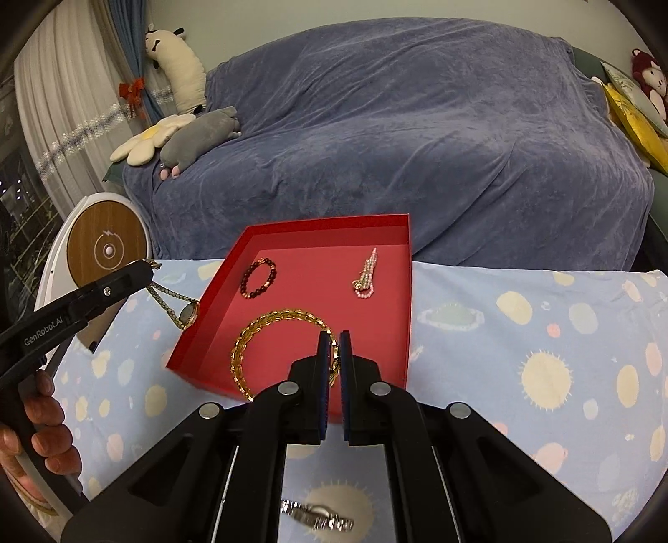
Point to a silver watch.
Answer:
(317, 518)

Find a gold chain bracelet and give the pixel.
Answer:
[255, 338]

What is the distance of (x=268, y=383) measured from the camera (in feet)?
0.793

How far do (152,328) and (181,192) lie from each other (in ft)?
2.474

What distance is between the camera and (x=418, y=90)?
0.760 metres

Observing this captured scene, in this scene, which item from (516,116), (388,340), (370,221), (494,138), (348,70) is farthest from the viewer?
(348,70)

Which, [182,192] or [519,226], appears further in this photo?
[182,192]

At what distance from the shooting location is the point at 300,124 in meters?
0.934

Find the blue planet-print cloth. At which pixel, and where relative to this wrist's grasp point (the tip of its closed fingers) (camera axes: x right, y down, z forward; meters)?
(522,334), offset (0.196, 0.030, 0.081)

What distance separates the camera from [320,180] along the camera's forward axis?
70.6cm

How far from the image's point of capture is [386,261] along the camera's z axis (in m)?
0.323

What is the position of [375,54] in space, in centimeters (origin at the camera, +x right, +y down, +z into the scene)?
(16.8, -88.0, 76.1)

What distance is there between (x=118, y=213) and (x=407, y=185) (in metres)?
1.187

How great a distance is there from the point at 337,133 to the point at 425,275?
0.640 metres

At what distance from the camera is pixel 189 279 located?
1.288 ft

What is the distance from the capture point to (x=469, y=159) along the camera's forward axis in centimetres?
55.8

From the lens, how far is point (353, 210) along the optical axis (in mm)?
723

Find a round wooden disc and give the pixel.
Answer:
(107, 246)

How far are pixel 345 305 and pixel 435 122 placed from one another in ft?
2.315

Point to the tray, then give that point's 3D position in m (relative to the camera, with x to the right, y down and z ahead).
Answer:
(401,300), at (0.074, 0.033, 0.277)

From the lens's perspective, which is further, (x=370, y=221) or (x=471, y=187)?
(x=471, y=187)

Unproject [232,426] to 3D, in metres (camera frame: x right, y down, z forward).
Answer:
(-0.031, 0.047, 0.063)
